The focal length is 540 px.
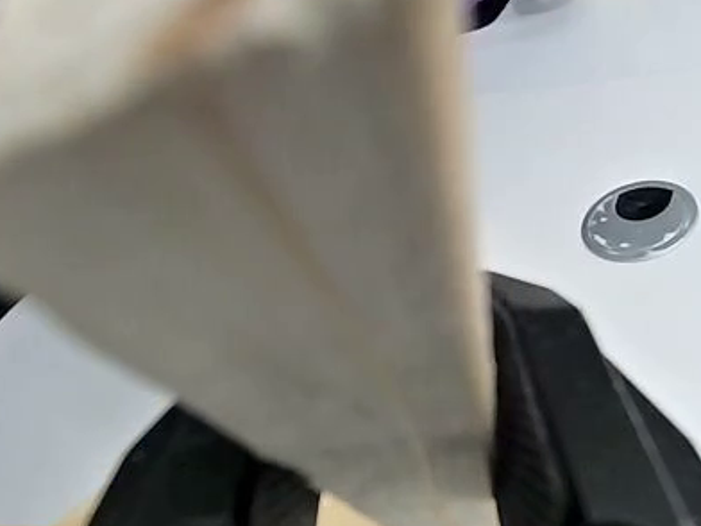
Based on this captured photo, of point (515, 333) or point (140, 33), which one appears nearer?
point (140, 33)

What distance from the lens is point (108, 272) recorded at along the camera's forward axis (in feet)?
0.154

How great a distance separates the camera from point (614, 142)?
0.275 meters

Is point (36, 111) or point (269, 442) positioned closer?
point (36, 111)

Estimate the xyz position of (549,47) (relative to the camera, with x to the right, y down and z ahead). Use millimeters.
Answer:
(134, -145, 361)

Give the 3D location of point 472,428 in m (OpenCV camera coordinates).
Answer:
(0.015, 0.020, 0.063)

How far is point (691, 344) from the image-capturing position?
0.194 m

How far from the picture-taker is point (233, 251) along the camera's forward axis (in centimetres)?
4.6

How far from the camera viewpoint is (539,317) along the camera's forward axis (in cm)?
6.5

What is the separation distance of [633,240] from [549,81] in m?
0.148

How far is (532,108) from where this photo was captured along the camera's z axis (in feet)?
1.088

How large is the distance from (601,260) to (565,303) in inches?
7.50

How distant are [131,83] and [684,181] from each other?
0.850 feet

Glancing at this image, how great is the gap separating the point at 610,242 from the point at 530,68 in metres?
0.170

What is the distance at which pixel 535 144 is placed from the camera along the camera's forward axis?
1.012ft

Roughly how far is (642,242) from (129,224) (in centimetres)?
23.7

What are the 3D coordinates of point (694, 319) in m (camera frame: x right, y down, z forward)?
(0.131, 0.021, 0.198)

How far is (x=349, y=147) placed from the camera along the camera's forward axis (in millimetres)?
41

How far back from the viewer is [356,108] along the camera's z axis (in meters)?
0.039

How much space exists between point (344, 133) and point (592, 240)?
0.235m
